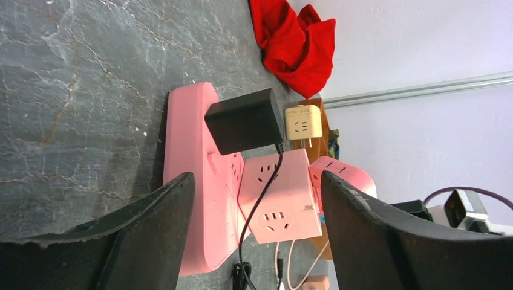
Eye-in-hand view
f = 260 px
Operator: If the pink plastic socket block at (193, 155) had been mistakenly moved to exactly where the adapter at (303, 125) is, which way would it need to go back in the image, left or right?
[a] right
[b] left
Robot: b
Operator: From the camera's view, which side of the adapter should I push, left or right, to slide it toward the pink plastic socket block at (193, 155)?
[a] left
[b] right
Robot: b
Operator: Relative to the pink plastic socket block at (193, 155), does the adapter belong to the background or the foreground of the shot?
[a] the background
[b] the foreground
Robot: a
